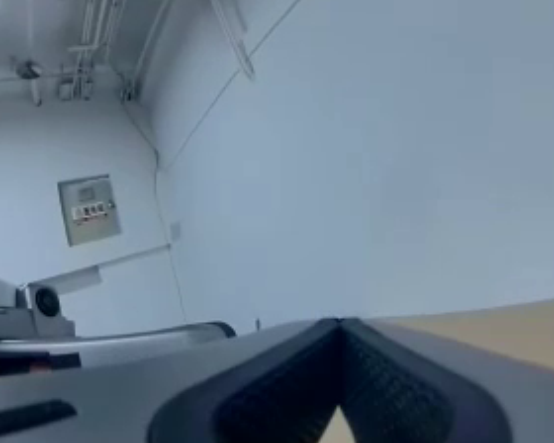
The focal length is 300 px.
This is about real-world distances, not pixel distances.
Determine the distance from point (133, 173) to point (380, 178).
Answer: 2.64 metres
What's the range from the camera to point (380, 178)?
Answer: 1.00 metres
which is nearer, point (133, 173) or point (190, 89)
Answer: point (190, 89)
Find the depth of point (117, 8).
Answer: 1.83 metres
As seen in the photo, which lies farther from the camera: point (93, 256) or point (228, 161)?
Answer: point (93, 256)
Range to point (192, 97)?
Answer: 2.00 metres
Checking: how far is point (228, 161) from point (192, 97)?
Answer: 0.62 metres
